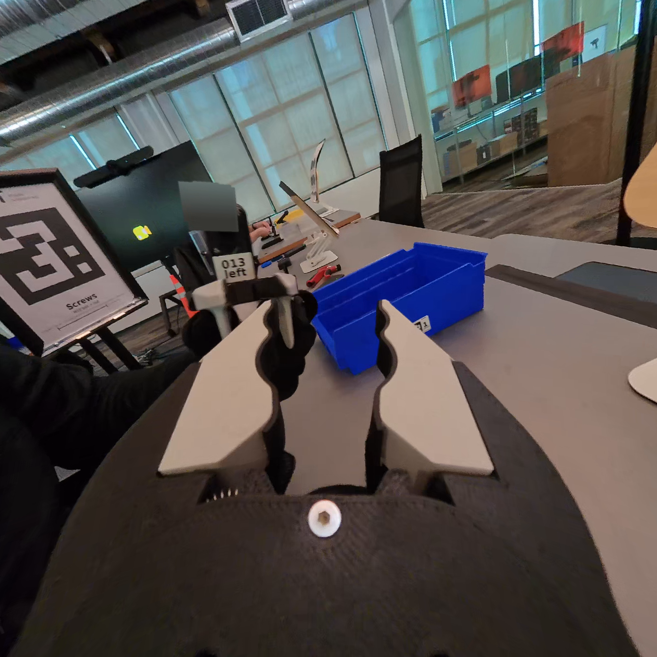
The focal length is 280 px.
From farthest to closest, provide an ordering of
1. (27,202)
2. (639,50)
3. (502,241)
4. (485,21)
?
(485,21) → (639,50) → (502,241) → (27,202)

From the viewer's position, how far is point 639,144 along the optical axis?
1.22 m

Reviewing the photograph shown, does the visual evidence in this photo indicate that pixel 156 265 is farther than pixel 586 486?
Yes

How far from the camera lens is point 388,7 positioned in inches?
148.62

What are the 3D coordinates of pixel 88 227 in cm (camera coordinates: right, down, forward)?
(-53.1, -22.3, 60.9)

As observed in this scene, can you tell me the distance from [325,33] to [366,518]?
5887 millimetres

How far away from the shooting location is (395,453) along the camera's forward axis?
7.0cm

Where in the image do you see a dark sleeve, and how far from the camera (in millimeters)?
(53,409), 321 millimeters

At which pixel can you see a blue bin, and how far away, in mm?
(409, 302), 432 mm

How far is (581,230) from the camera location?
1958 mm

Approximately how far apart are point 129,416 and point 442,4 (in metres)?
6.07

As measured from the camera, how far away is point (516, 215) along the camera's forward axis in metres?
2.65

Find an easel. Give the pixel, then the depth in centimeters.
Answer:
(53, 248), 55.3 centimeters

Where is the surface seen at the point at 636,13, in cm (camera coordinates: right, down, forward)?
(372.3, -380.6, 333.0)

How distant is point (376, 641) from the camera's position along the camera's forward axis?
3.7cm

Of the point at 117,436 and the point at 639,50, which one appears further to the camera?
the point at 639,50

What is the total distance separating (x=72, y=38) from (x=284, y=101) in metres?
2.49

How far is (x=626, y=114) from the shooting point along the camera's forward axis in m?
2.20

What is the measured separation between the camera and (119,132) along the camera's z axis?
3935mm

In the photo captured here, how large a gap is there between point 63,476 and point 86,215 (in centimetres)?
52.7

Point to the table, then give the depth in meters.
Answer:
[533, 355], 0.369 meters
